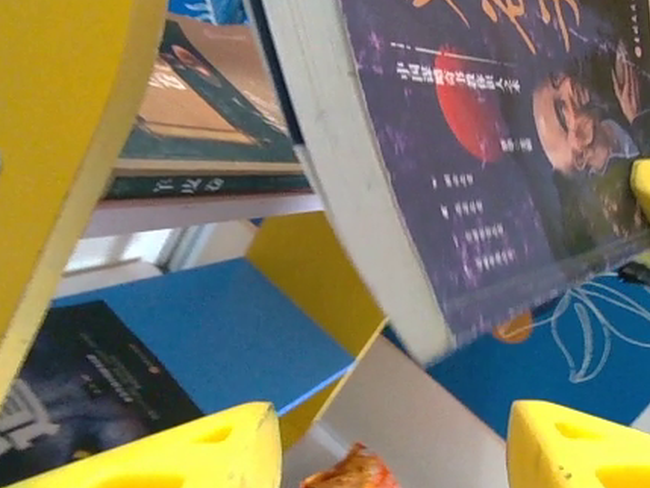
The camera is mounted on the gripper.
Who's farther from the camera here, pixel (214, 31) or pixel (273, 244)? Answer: Pixel (273, 244)
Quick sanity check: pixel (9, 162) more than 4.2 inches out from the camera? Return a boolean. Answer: True
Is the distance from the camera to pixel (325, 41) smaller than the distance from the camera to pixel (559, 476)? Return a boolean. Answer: False
